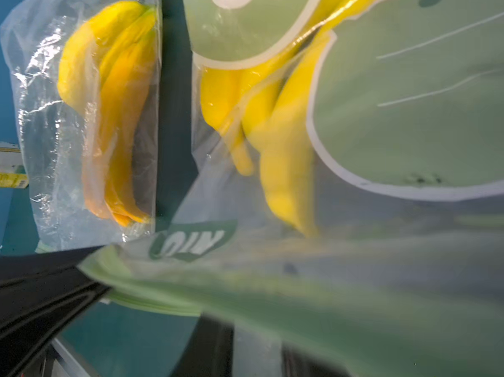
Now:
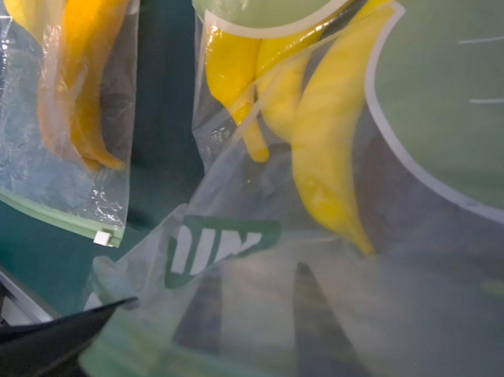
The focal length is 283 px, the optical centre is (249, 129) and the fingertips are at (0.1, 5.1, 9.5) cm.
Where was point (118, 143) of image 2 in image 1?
[144, 197]
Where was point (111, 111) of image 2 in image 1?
[137, 169]
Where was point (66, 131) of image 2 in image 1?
[101, 191]
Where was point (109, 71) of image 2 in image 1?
[136, 134]
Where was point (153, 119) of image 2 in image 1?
[173, 173]
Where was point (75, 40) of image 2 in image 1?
[108, 112]
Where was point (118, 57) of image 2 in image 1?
[143, 122]
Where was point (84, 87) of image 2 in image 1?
[115, 150]
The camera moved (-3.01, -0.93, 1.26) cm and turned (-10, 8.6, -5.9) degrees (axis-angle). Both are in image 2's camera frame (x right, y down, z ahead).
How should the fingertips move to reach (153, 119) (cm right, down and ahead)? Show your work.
Same point in image 1: (173, 173)
Lens distortion: small
With the camera's turn undone = (173, 173) rotated by (10, -8.6, 5.9) degrees = (124, 114)
Shift in x = 124 − 153 = -29 px
Pixels from centre = 124 − 249 = -125 px
Depth = (focal length × move right − pixels from centre × move ahead) ÷ shift = (283 × (-3.01) − (-125) × 1.26) ÷ (-29) = (-851.83 − (-157.5)) ÷ (-29) = -694.33 ÷ (-29) = 23.9 cm
Right of the camera = (x − centre x) × depth ÷ focal length = (153 − 249) × 23.9 ÷ 283 = -8.1 cm
Down from the camera = (y − centre y) × depth ÷ focal length = (119 − 129) × 23.9 ÷ 283 = -0.8 cm
Offset = (right, down, depth) − fingertips = (-8.1, -0.8, 23.9) − (0.1, 5.1, 9.5) = (-8.2, -5.9, 14.4) cm
Between the fingers? no
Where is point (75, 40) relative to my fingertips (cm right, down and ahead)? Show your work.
Same point in image 1: (108, 112)
Lens distortion: small
With the camera's turn undone = (108, 112) rotated by (10, -8.6, 5.9) degrees = (50, 38)
Shift in x = 50 − 75 = -25 px
Pixels from centre = 50 − 249 = -199 px
Depth = (focal length × move right − pixels from centre × move ahead) ÷ shift = (283 × (-3.01) − (-199) × 1.26) ÷ (-25) = (-851.83 − (-250.74)) ÷ (-25) = -601.09 ÷ (-25) = 24.0 cm
Right of the camera ≈ -14.8 cm
Down from the camera ≈ -7.0 cm
Offset = (right, down, depth) − fingertips = (-14.8, -7.0, 24.0) − (0.1, 5.1, 9.5) = (-14.9, -12.1, 14.5) cm
Between the fingers? no
